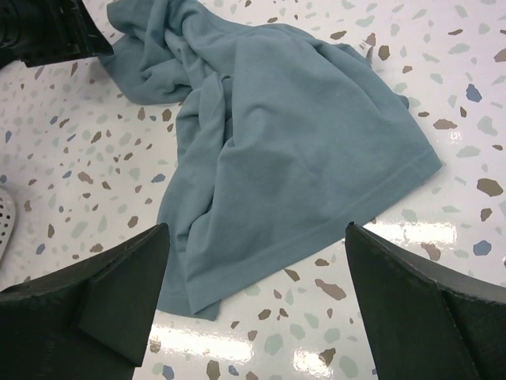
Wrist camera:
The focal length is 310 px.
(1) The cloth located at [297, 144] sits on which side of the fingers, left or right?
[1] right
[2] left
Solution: [1]
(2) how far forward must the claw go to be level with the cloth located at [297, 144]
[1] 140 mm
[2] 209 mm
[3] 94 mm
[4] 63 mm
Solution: [1]
